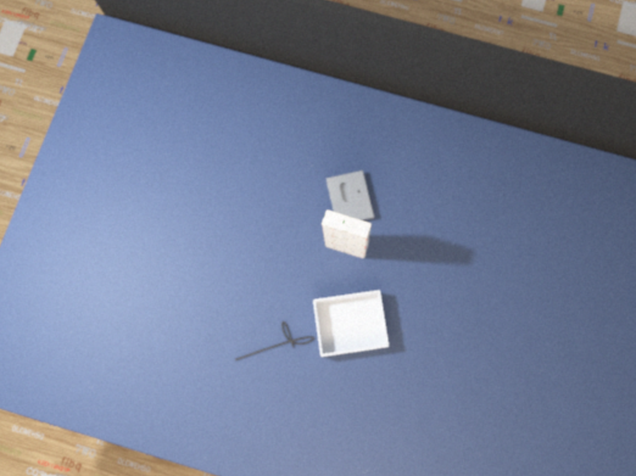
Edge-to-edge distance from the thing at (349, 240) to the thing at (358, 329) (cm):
7.2
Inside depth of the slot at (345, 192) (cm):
1.0
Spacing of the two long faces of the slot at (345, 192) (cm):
1.8
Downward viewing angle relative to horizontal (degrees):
77
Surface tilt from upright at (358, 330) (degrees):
90
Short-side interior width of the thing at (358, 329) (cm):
10.1
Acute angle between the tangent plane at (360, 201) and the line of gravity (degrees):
90
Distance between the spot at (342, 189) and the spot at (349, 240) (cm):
17.2
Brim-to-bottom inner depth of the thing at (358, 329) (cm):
3.2
